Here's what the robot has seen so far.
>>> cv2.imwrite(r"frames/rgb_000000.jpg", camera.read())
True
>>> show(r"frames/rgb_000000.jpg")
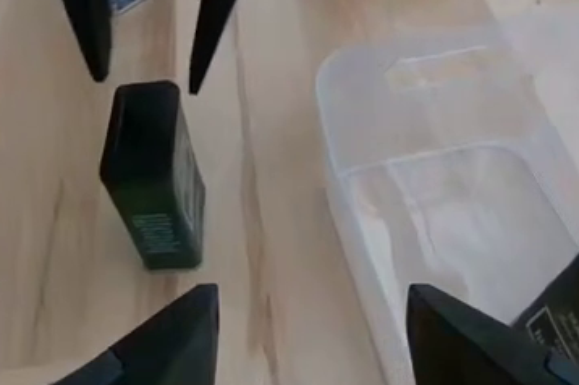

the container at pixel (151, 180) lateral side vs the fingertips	left
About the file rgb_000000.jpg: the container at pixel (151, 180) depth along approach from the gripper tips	12 centimetres
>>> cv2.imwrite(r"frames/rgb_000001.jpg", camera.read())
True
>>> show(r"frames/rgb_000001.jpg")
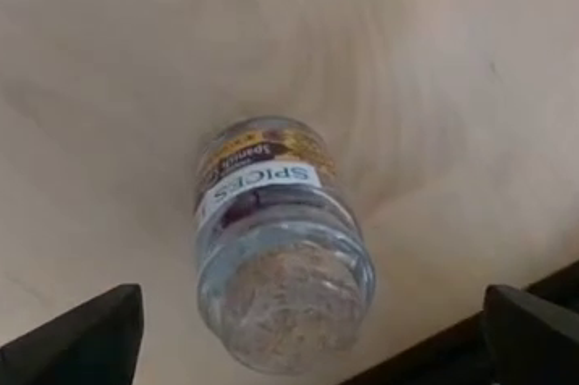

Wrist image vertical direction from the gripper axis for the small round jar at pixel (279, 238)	up
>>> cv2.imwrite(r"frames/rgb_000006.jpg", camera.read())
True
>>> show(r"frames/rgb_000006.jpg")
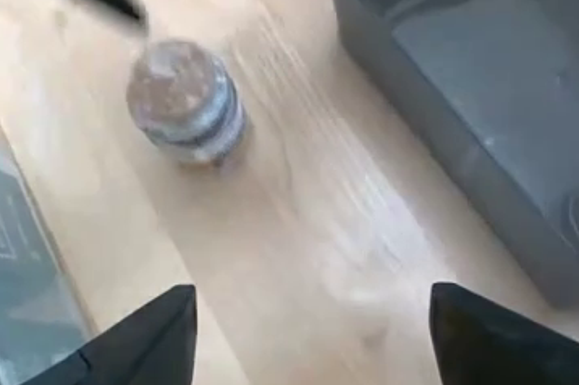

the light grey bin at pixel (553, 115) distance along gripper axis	12 centimetres
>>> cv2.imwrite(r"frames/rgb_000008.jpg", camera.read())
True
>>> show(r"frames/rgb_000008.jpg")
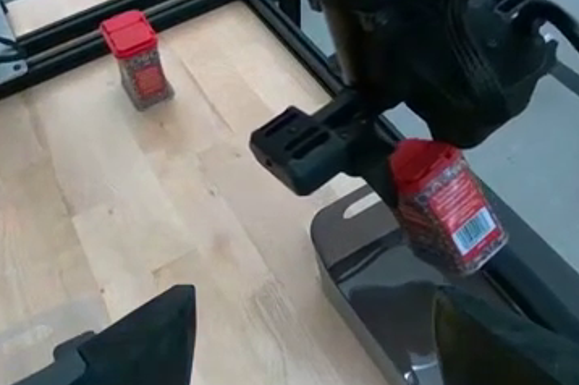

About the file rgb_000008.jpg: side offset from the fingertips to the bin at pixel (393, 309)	10 centimetres to the right
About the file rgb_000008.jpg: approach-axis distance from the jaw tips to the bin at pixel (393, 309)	28 centimetres
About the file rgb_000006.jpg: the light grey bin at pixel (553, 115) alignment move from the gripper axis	11 centimetres to the right, then 2 centimetres up
